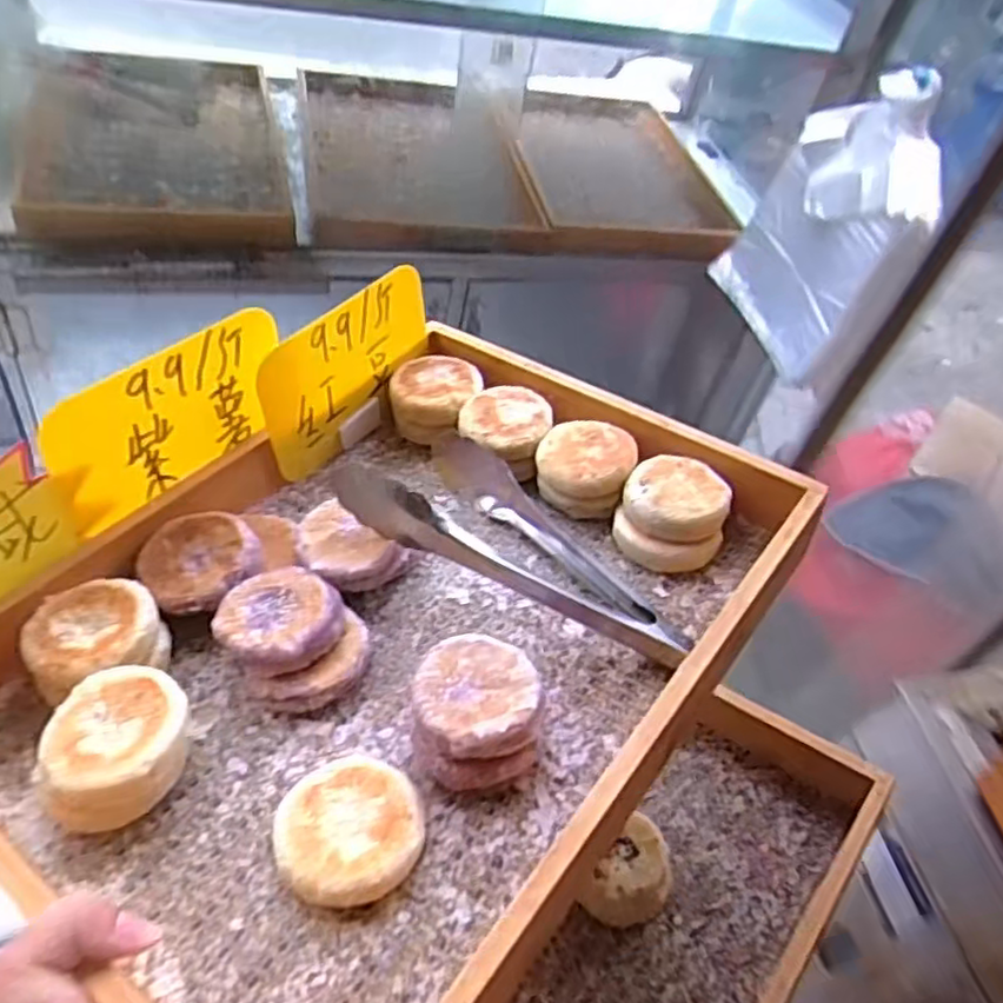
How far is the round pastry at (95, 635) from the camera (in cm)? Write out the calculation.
Edges: (22, 660), (159, 612)
Actual span ≈ 7.0 cm
Span in the image = √((159 - 22)² + (660 - 612)²) = 145 px
Focal length ≈ 810 px
Distance = focal length · actual span / span in the image = 810 · 7.0 / 145 = 39.1 cm
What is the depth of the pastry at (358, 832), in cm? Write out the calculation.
Edges: (271, 832), (426, 832)
Actual span ≈ 6.6 cm
Span in the image = 426 - 271 = 155 px
Distance = focal length · actual span / span in the image = 810 · 6.6 / 155 = 34.5 cm
